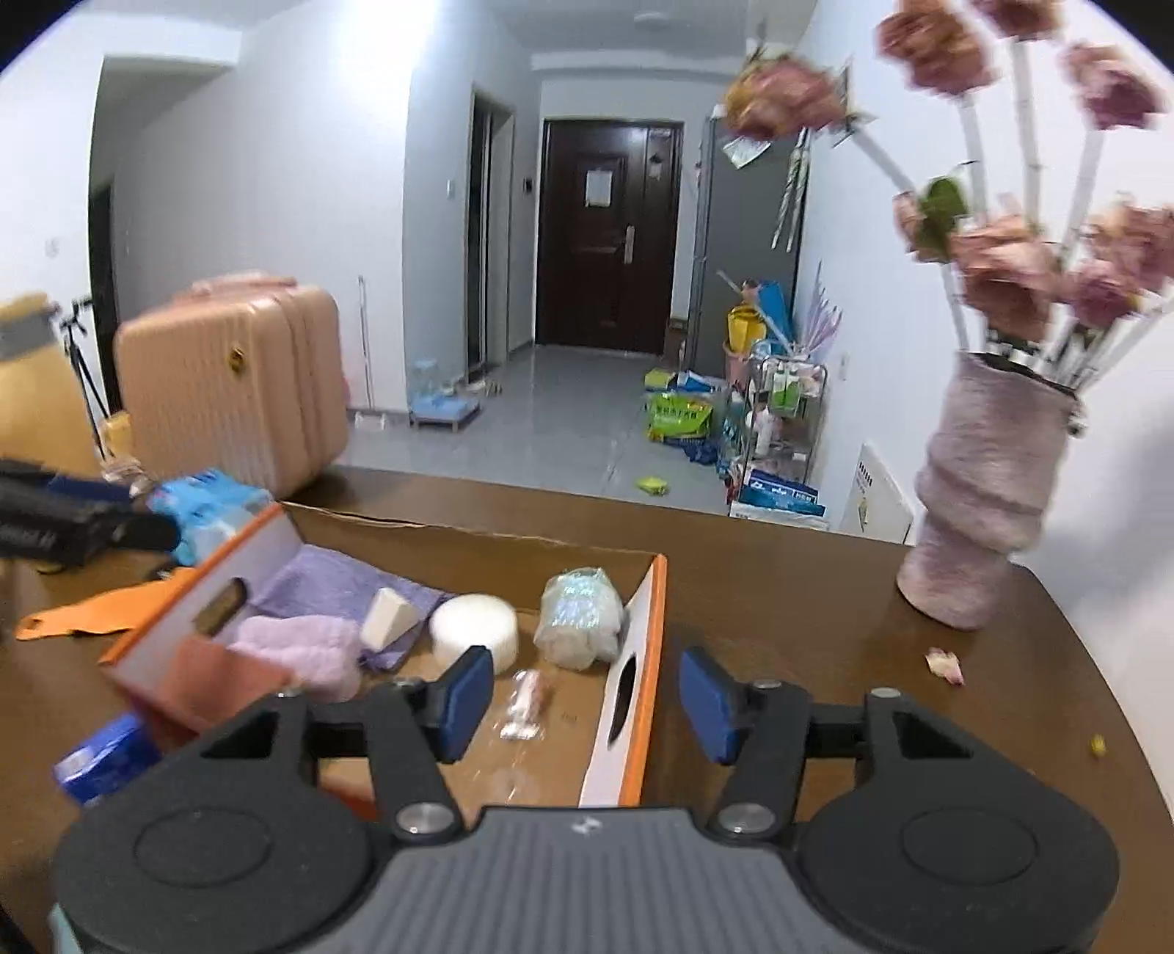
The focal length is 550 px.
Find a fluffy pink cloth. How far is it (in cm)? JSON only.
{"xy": [299, 645], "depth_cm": 31.3}
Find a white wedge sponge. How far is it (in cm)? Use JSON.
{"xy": [384, 616], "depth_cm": 35.5}
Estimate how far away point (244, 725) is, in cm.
6.9
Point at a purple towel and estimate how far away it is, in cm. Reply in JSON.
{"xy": [323, 580], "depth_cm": 38.0}
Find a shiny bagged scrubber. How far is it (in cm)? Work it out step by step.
Position in the image: (581, 616)
Edges: (572, 670), (590, 567)
Apparent span = √((590 - 572)² + (670 - 567)²) = 105 px
Actual span ≈ 7.2 cm
Distance = focal length · actual span / apparent span = 550 · 7.2 / 105 = 37.7 cm
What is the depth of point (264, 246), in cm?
237.8
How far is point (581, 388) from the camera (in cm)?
355.2
